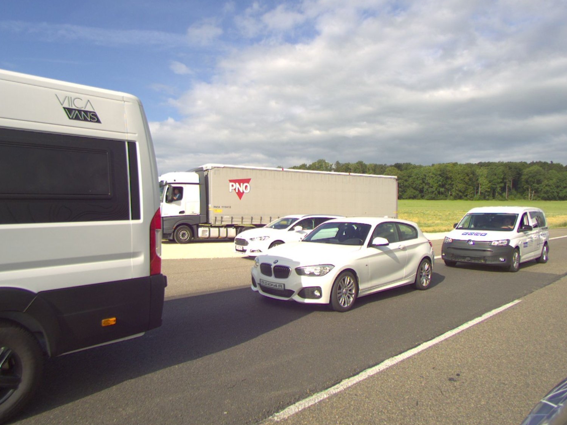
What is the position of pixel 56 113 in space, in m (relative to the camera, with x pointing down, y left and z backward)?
(-0.74, 1.76, -2.78)

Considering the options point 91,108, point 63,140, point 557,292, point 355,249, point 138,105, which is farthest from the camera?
point 557,292

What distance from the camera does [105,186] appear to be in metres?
3.02

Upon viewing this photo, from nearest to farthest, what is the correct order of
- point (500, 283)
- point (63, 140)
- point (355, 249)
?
point (63, 140)
point (355, 249)
point (500, 283)

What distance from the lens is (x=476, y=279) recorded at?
922 cm

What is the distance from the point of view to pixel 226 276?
8.79 metres

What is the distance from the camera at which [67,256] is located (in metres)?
2.76

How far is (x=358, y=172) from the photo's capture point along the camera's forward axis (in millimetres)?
24843

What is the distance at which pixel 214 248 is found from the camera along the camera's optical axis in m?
16.5

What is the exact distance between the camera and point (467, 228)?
11.6m

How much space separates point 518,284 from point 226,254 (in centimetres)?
926

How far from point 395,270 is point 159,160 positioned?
4.96 metres

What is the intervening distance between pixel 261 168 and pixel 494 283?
14.5m

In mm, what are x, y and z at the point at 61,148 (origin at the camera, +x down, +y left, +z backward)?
(-475, 1704, -2755)

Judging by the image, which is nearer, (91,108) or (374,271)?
(91,108)

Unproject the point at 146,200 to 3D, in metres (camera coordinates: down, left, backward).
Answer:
(-0.10, 1.21, -3.25)

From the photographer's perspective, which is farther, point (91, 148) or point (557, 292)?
point (557, 292)

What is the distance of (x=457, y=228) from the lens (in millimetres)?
11927

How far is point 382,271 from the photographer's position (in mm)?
6631

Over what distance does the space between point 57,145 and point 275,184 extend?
19.1 meters

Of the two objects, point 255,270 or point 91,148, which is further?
point 255,270

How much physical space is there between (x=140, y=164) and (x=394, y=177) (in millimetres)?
24921

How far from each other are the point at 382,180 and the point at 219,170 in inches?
458
